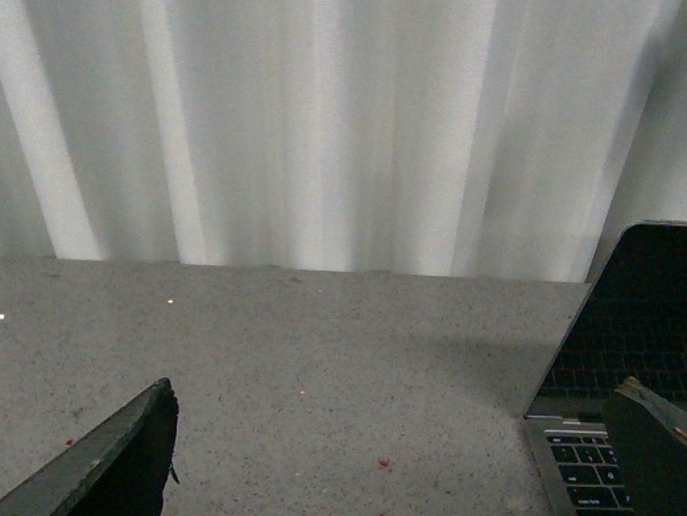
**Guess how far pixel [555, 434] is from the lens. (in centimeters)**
Around 42.1 centimeters.

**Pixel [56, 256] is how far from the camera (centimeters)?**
Around 65.9 centimeters.

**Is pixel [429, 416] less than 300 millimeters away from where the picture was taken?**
No.

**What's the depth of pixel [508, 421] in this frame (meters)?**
Around 0.438 meters.

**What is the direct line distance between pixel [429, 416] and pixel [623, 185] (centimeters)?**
Around 36.7 centimeters.

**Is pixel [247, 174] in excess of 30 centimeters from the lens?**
Yes.

